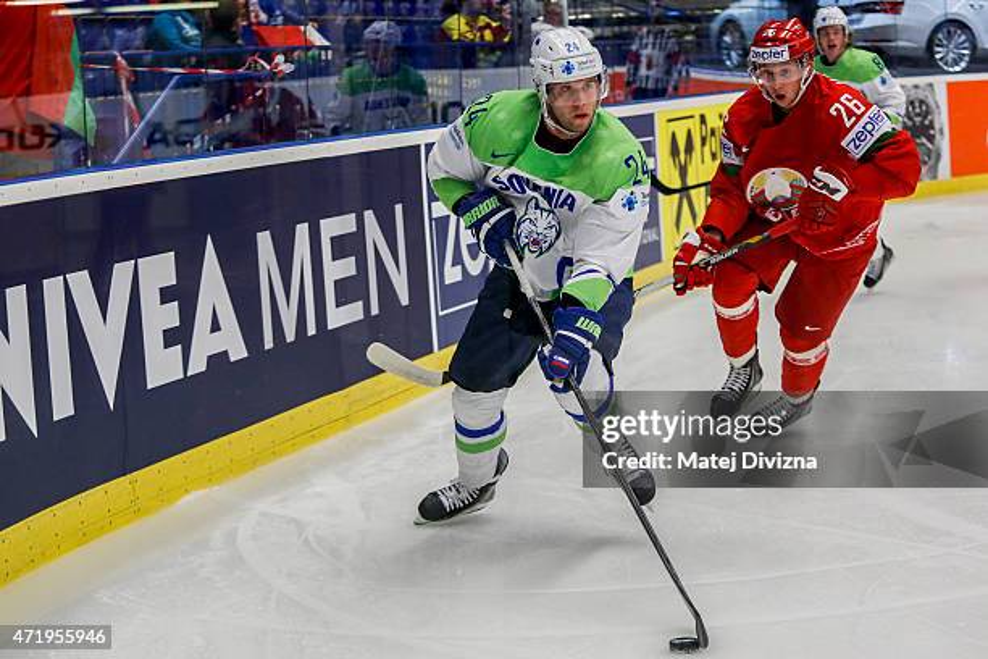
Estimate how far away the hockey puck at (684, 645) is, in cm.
595.3
